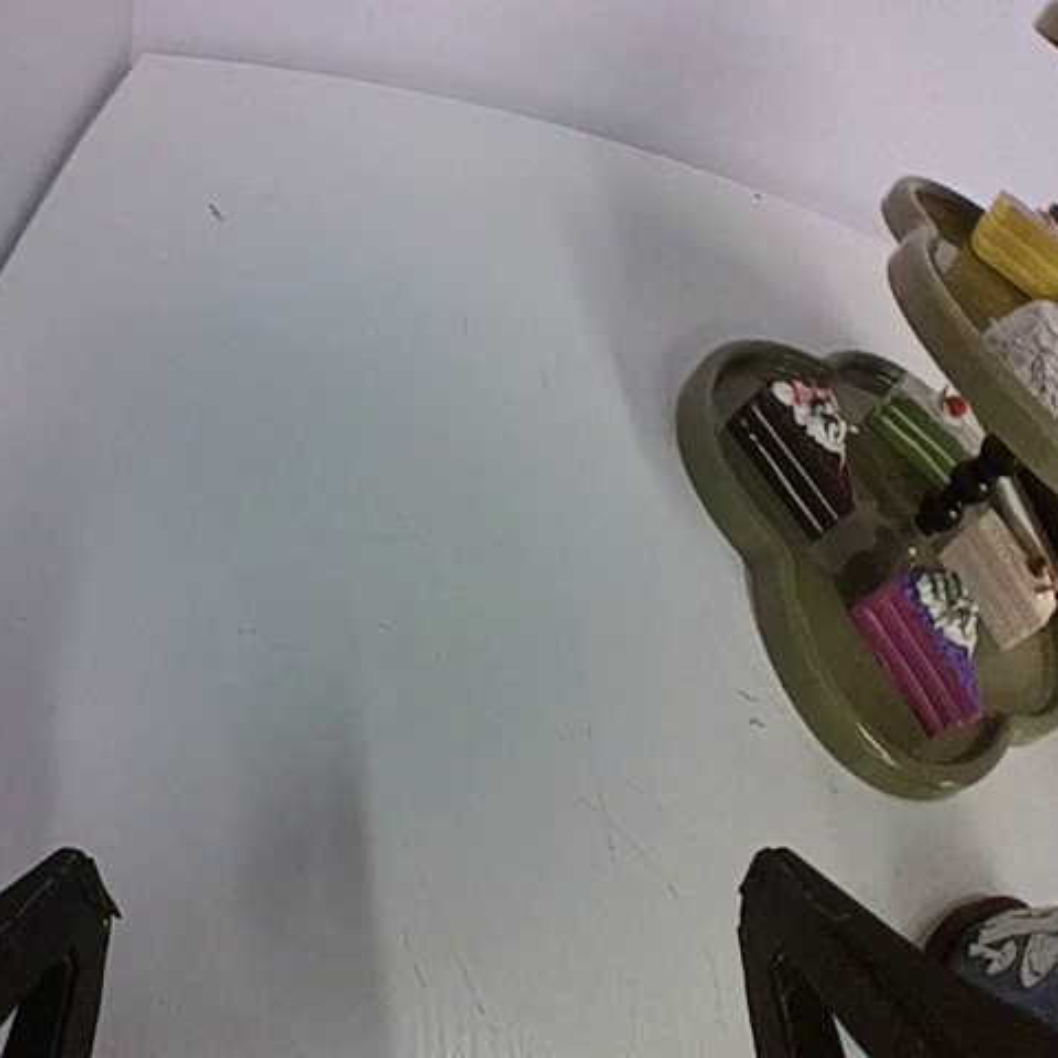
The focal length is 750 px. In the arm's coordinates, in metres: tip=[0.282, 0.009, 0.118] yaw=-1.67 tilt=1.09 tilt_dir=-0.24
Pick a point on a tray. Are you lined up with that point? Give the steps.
Tray: pixel (843, 695)
Where the gripper would land if it went straight down: (320, 942)
Error right in the image ≈ 0.194 m
Error up in the image ≈ 0.082 m
Image right, in the arm's axes = (cos(yaw), sin(yaw)) = (cos(-1.67), sin(-1.67)) = (-0.099, -0.995)
Image up, in the arm's axes = (-sin(yaw), cos(yaw)) = (0.995, -0.099)
Move = error right × image right + error up × image up = 0.194 × (-0.099, -0.995) + 0.082 × (0.995, -0.099) = (0.062, -0.201) m
Target = tip + move = (0.282, 0.009) + (0.062, -0.201) = (0.344, -0.192) m
Length of the move = √(0.062² + (-0.201)²) = 0.210 m
Lined up (within 0.02 m)? 0.210 ≥ 0.02, so no
